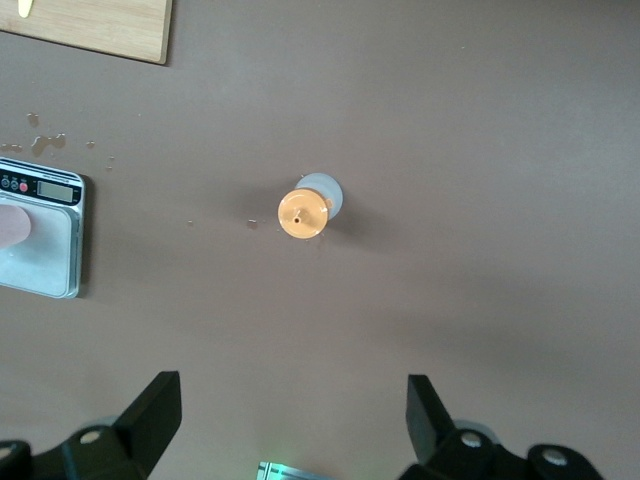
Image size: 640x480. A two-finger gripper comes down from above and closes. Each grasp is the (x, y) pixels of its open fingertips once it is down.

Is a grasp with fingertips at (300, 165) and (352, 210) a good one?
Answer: No

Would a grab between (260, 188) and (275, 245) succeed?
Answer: No

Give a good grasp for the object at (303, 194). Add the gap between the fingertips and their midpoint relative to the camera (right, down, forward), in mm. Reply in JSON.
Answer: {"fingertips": [[278, 188], [329, 235]], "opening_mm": 74, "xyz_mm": [-20, -31, 416]}

